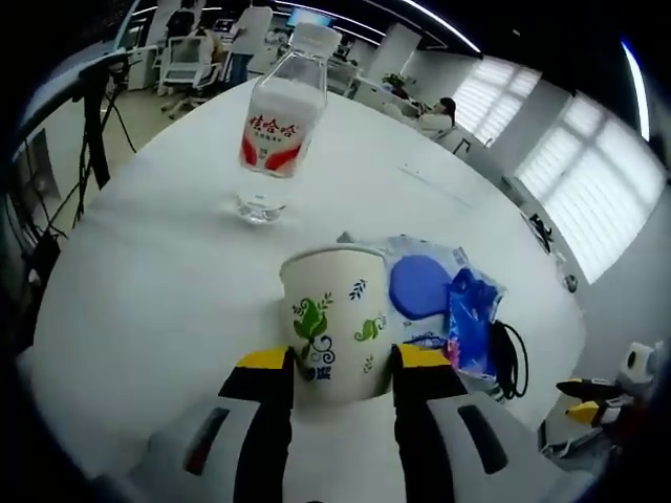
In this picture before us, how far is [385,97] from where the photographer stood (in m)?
2.52

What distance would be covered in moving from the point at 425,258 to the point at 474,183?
29.52 inches

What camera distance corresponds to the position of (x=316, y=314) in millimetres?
103

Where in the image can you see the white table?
(136,283)

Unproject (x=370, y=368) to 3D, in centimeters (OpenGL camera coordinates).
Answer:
(1.3, -5.6, -9.5)

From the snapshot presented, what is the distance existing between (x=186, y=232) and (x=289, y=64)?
0.525ft

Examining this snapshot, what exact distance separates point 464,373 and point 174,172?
1.285ft

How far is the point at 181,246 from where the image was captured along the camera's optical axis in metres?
0.15

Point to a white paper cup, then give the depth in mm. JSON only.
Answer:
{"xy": [334, 320], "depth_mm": 101}

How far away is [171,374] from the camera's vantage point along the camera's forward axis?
0.10m

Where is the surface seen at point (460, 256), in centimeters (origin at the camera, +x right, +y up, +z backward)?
(17.3, -0.9, -29.5)

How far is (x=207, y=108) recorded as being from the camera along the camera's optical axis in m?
0.31

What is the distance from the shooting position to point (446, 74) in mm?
3516

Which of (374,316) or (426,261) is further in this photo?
(426,261)

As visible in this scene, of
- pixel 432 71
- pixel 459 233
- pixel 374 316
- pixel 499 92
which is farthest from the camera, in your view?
pixel 432 71

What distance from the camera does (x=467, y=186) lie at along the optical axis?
2.238ft

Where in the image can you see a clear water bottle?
(273,131)

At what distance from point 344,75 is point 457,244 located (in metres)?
3.04

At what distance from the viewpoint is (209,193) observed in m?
0.20

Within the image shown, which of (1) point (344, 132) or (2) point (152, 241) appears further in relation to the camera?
(1) point (344, 132)
